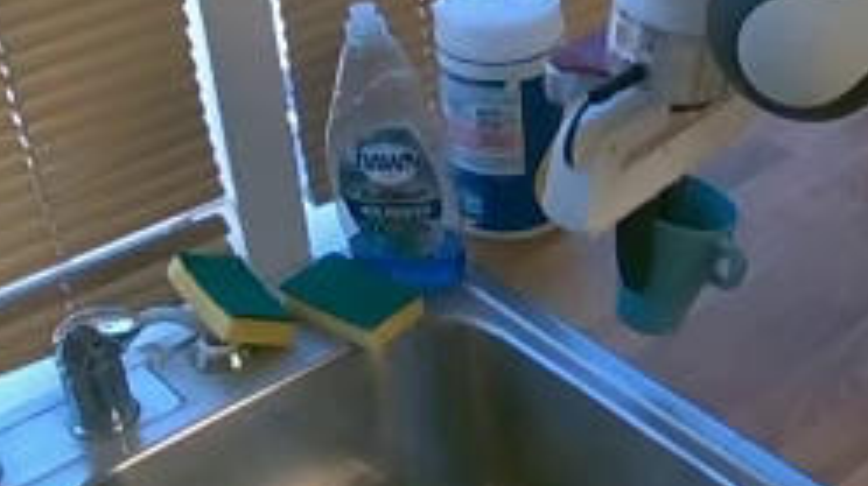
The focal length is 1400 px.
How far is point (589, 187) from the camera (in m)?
0.849
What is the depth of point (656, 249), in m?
0.976
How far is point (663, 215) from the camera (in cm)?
96.0
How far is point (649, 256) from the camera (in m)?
0.972
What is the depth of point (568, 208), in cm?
86.4
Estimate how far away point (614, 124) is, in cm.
83.8
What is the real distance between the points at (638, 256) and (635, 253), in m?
0.003
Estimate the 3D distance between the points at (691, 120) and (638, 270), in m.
0.126
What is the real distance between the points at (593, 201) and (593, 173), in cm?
2.0
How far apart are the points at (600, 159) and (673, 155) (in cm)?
8.9
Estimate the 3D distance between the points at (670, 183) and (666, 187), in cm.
0.4
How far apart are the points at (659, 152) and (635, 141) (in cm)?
3.3
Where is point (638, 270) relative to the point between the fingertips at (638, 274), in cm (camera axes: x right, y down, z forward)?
0.0, -0.4, -1.6
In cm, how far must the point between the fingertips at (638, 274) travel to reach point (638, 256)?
2.9
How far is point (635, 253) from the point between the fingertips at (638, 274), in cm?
3.0
